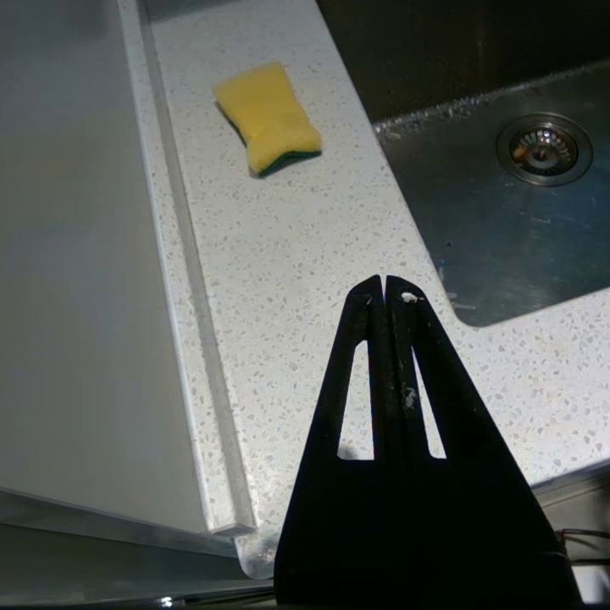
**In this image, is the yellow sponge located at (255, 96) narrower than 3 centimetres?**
Nope.

